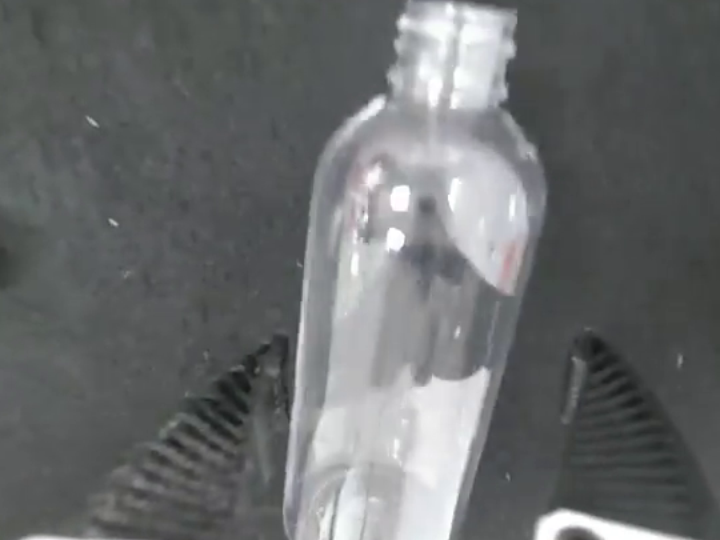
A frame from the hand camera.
The real-world distance between the spot at (504, 416) and the spot at (710, 104) is approximately 0.084 meters.
The real-world distance between the spot at (55, 503) and the spot at (222, 227) is approximately 0.092 meters.
The real-world distance between the spot at (76, 220) and the spot at (234, 46) is approximately 0.050 meters.
Of the spot at (504, 416) and the spot at (222, 227), the one in front from the camera's view is the spot at (222, 227).
Comparing how far the spot at (234, 46) and the spot at (55, 503) are from the camera, the farther is the spot at (55, 503).
From the viewpoint of this photo, the spot at (76, 220) is 0.128 meters away.
The spot at (114, 454) sits 0.153 meters from the camera.
The distance from the camera to the spot at (710, 104) is 0.122 meters.
